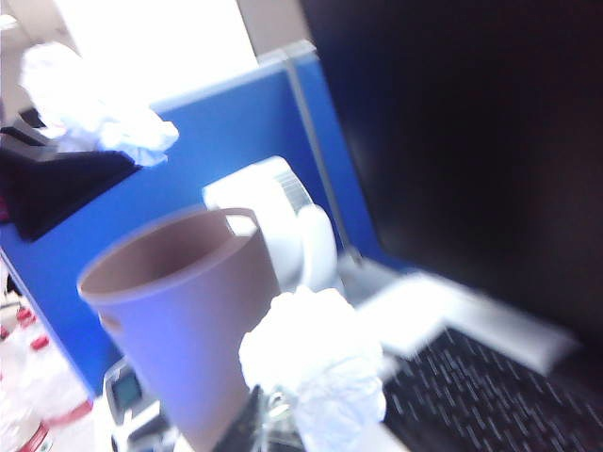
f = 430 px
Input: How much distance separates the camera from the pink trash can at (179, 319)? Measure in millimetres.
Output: 395 millimetres
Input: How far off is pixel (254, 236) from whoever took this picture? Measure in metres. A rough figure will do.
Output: 0.44 metres
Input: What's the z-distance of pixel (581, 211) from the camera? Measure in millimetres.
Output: 302 millimetres
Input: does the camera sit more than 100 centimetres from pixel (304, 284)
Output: No
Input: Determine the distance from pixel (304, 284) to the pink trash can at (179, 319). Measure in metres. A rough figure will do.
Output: 0.31 metres
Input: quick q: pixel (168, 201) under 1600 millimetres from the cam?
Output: Yes
